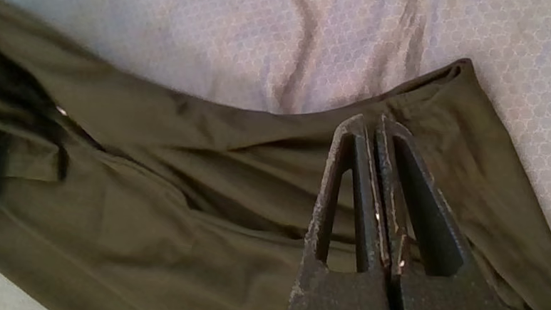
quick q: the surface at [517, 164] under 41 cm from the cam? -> yes
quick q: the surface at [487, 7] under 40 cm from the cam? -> yes
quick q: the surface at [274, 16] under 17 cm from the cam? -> no
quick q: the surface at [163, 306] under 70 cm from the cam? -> yes
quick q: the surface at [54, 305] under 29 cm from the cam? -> no
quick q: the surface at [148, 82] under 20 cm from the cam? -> no
